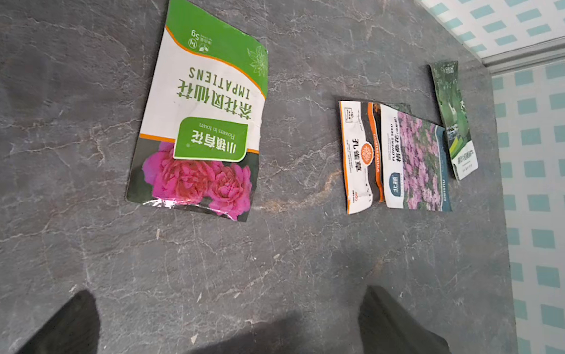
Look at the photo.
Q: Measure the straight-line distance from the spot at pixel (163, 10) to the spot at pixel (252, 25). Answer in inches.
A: 3.5in
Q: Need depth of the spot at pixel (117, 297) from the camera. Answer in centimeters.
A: 20.1cm
